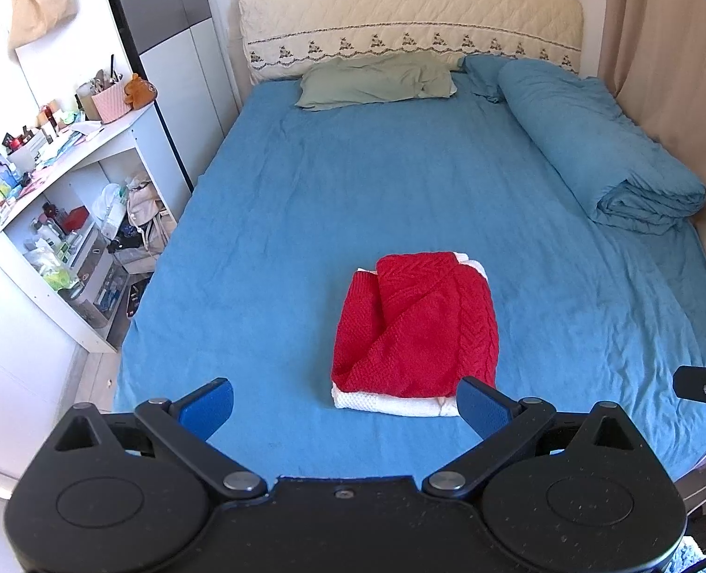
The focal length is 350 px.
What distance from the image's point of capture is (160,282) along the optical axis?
0.775 meters

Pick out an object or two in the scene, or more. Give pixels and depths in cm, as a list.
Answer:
- red sweater [416, 326]: 55.6 cm
- rolled blue duvet [596, 141]: 73.2 cm
- white shelf [83, 202]: 105.0 cm
- quilted headboard [409, 30]: 133.3 cm
- bed [395, 174]: 95.3 cm
- green pillow [377, 82]: 126.4 cm

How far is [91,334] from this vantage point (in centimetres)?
107.2

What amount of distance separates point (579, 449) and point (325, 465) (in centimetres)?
51.3

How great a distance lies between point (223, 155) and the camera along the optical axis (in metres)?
1.099

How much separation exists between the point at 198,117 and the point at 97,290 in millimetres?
888

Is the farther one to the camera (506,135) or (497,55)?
(497,55)

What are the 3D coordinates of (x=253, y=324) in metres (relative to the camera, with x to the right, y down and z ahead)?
(-0.202, 0.076, 0.683)

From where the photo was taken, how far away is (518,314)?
2.088ft

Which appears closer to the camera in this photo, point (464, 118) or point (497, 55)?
point (464, 118)

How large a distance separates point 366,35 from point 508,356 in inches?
61.84

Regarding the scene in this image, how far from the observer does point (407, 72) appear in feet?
4.128

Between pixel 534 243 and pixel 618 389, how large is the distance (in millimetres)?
395

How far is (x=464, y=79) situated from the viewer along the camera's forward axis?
1375 mm

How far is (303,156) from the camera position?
105.9cm

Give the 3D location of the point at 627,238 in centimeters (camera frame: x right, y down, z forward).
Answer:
(75.2, -14.1, 72.7)

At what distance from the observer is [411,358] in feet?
1.721
